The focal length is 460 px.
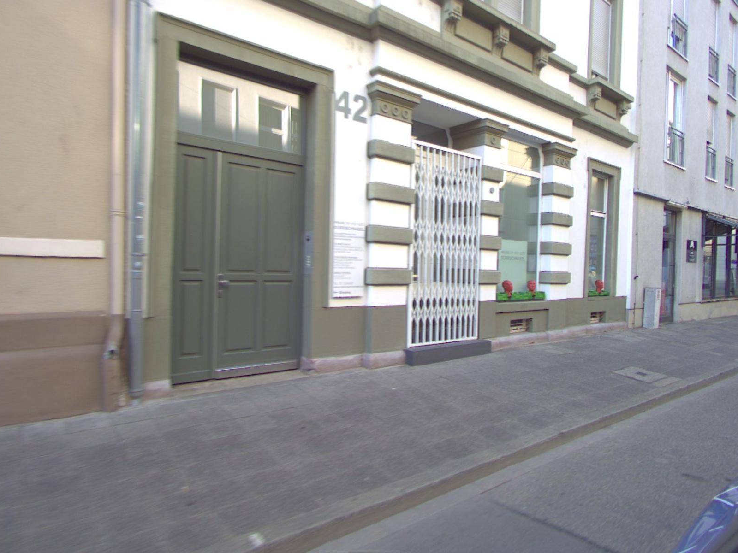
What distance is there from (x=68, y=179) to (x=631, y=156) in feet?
36.5

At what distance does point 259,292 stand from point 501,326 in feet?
13.8

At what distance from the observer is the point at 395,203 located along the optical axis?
609 centimetres

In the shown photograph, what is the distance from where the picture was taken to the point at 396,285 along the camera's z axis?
6.17 meters

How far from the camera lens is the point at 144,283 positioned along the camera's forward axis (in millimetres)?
4323

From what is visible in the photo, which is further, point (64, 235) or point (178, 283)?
point (178, 283)

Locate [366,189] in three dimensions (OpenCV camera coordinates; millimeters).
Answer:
(-29, -1088, 5934)

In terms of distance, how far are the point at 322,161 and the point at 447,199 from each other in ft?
6.94

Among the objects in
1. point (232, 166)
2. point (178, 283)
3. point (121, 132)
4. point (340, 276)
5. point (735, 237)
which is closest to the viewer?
point (121, 132)

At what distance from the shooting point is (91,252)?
407 cm

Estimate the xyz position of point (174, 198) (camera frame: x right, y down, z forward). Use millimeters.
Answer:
(-1976, -761, 4605)

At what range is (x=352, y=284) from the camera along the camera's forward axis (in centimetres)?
577

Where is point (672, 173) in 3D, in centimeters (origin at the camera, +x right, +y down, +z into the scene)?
(782, -255, 1192)

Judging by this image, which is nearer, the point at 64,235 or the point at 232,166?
the point at 64,235

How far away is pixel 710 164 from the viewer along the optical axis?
1377 cm

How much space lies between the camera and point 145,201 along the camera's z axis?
4311 mm

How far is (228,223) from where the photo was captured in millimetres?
5033

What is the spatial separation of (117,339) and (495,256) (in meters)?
5.52

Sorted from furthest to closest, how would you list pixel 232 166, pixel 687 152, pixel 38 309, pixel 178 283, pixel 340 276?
pixel 687 152
pixel 340 276
pixel 232 166
pixel 178 283
pixel 38 309

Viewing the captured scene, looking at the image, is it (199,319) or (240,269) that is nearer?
(199,319)

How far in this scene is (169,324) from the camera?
182 inches

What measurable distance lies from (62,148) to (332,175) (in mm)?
2747

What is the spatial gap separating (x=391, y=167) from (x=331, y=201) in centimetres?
103
